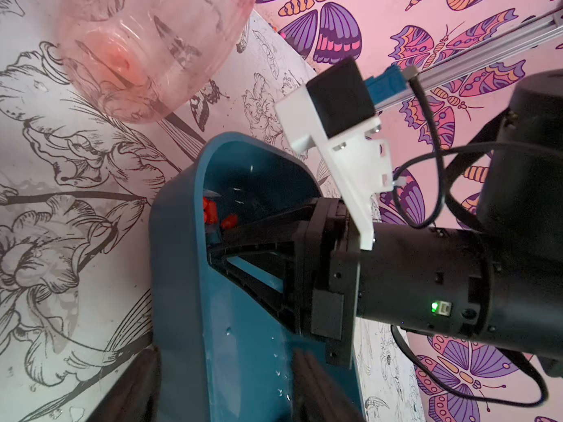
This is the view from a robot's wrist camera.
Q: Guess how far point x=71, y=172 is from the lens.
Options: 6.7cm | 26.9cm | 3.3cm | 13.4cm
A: 13.4cm
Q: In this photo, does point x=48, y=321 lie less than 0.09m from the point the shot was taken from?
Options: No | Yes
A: No
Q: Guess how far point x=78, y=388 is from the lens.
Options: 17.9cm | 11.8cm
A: 11.8cm
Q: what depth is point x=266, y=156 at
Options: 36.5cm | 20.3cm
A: 20.3cm
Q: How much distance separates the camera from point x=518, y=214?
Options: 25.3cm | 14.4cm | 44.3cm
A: 14.4cm
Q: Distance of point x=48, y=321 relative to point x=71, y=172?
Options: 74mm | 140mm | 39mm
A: 74mm
